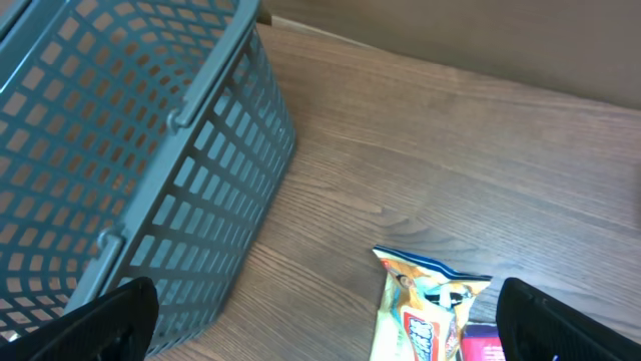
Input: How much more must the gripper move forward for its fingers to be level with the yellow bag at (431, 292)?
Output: 0.193 m
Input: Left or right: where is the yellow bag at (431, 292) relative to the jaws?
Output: right
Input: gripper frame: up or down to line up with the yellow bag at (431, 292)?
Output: down
